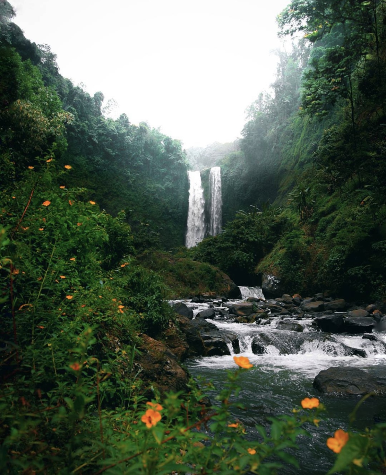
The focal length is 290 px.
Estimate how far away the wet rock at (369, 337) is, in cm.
752.3
